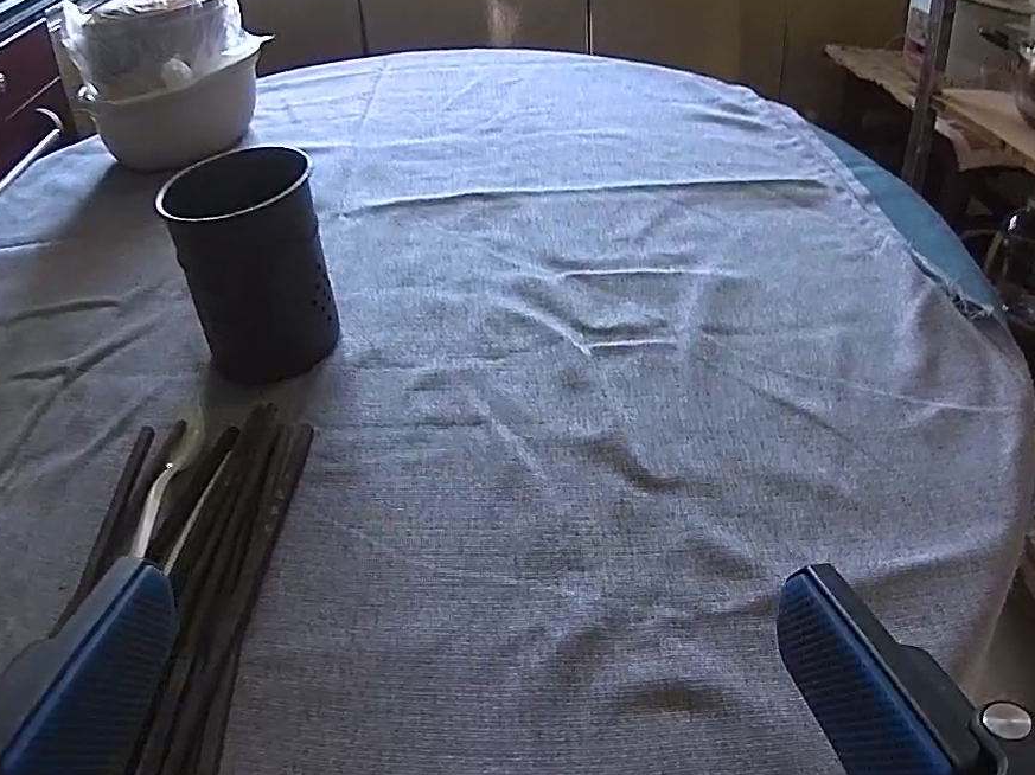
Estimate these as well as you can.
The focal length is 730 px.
How wide is the black cup at [242, 218] where the fingers would close on it?
Answer: Approximately 2.7 in.
Find the distance between the black cup at [242, 218] and the camera.
Answer: Approximately 12.5 in.
